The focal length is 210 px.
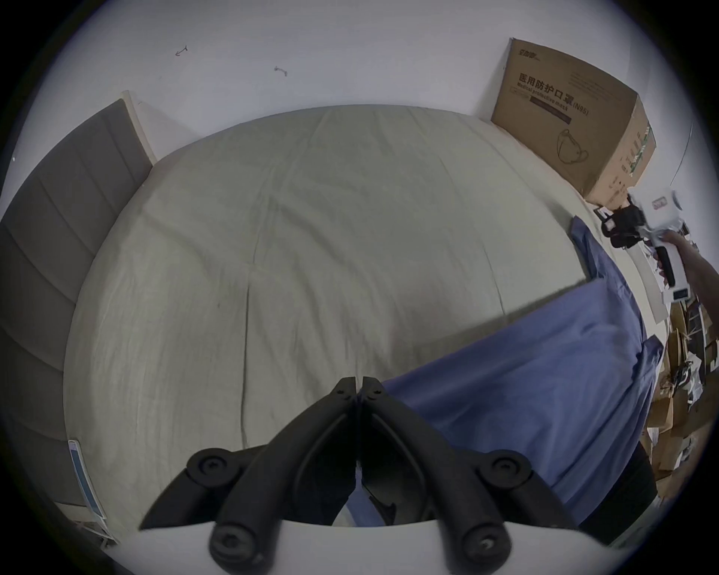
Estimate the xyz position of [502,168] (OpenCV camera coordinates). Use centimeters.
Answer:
(32.8, -27.6, 36.7)

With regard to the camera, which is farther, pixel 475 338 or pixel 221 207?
pixel 221 207

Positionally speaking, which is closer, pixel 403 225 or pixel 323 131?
pixel 403 225

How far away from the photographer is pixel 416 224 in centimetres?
24.9

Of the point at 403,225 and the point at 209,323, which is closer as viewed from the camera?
the point at 209,323

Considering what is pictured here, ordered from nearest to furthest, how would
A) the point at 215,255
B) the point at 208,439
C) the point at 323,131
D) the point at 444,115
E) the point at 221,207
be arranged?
the point at 208,439 < the point at 215,255 < the point at 221,207 < the point at 323,131 < the point at 444,115

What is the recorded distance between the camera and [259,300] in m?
0.19

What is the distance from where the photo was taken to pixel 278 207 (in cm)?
26.1

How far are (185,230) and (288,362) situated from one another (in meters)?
0.27

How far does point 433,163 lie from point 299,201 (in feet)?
0.84

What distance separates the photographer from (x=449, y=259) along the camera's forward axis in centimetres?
22.3

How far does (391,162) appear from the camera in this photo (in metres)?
0.33

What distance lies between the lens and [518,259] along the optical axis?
229 mm

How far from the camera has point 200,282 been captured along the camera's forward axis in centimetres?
20.2

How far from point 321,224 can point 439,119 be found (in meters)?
0.65

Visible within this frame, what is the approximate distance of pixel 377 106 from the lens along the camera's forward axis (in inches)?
22.39

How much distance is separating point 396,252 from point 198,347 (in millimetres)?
230

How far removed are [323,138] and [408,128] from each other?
9.03 inches

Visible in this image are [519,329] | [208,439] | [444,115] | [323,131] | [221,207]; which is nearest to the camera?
[208,439]

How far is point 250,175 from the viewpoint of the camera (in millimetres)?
314

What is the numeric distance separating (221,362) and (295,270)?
0.12 metres

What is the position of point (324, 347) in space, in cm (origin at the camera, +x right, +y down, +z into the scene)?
(-3.0, 5.0, 17.3)

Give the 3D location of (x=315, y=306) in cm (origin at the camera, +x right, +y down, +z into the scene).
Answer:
(-4.0, 1.7, 19.2)
